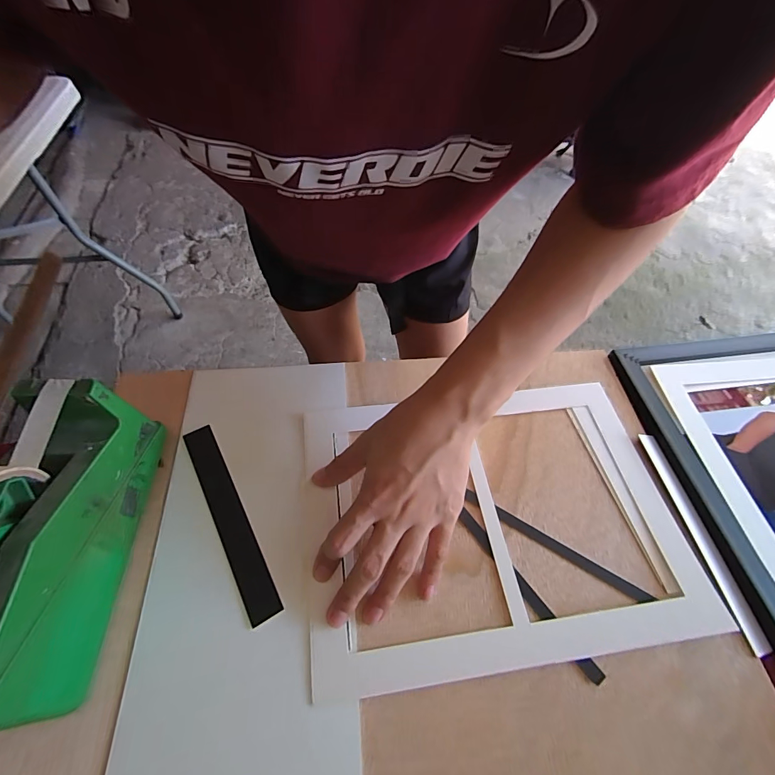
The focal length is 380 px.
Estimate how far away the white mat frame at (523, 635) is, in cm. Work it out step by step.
Edge pixels: (310, 674), (736, 624)
True size ≈ 36.9 cm
Size in the image = √((736 - 310)² + (674 - 624)²) = 429 px
Depth = focal length · true size / size in the image = 380 · 36.9 / 429 = 32.7 cm
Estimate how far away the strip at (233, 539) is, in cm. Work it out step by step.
Edge pixels: (198, 428), (268, 620)
True size ≈ 16.9 cm
Size in the image = √((268 - 198)² + (620 - 428)²) = 204 px
Depth = focal length · true size / size in the image = 380 · 16.9 / 204 = 31.5 cm
